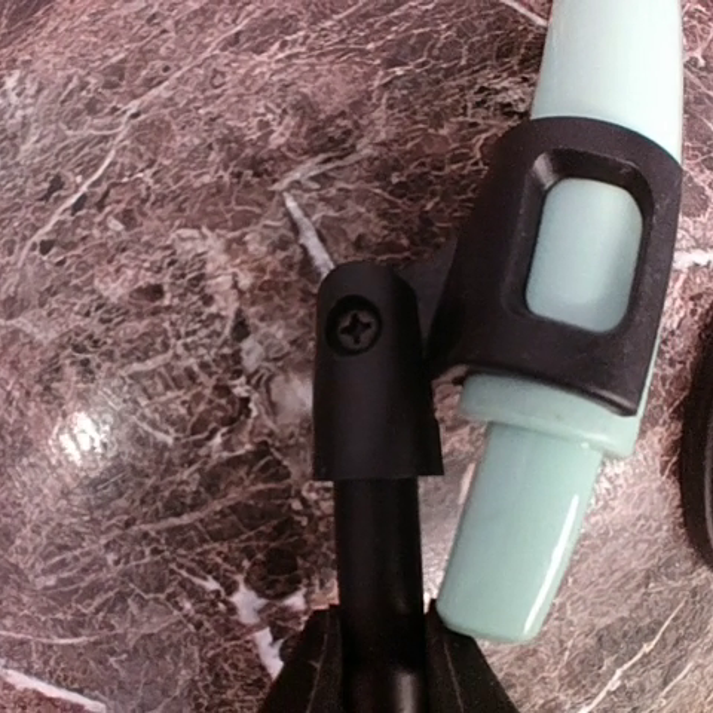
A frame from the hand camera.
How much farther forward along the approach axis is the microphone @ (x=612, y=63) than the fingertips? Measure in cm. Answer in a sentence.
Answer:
The microphone @ (x=612, y=63) is 2.6 cm ahead.
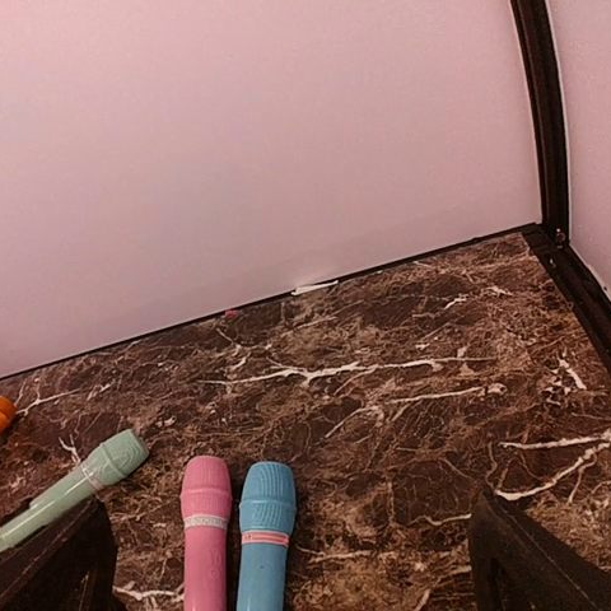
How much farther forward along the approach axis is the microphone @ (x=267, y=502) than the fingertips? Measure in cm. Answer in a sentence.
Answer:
The microphone @ (x=267, y=502) is 15.2 cm ahead.
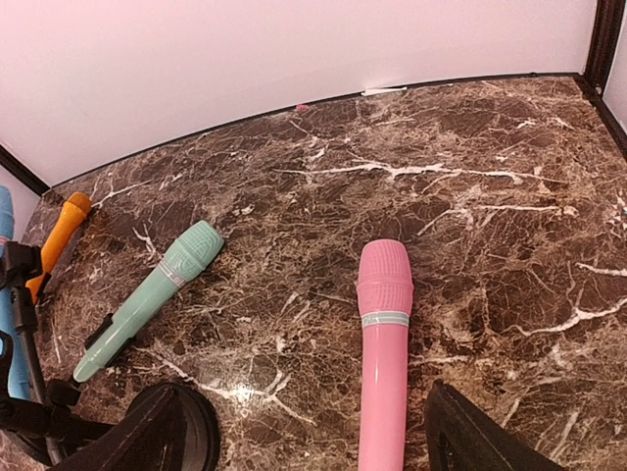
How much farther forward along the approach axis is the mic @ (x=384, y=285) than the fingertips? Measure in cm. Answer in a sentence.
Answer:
The mic @ (x=384, y=285) is 14.0 cm ahead.
